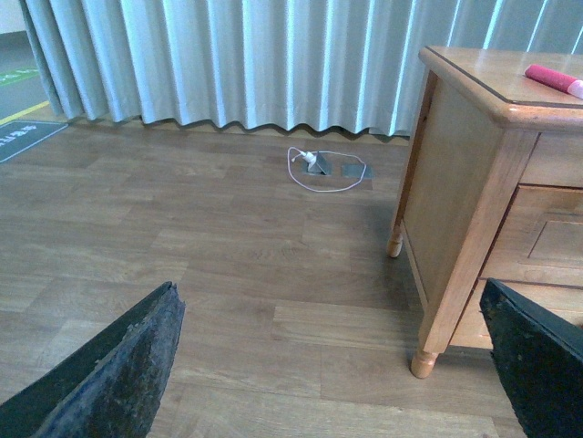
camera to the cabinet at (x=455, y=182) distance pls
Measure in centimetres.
approx. 53.6cm
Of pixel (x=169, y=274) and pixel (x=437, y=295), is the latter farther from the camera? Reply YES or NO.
NO
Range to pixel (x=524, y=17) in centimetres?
approx. 137.1cm
